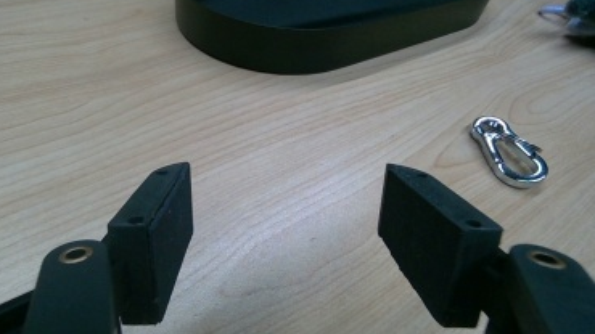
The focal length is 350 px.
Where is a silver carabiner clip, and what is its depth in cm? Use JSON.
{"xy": [494, 135], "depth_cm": 19.1}
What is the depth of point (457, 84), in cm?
23.6
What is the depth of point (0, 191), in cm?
14.9
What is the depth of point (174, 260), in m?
0.085
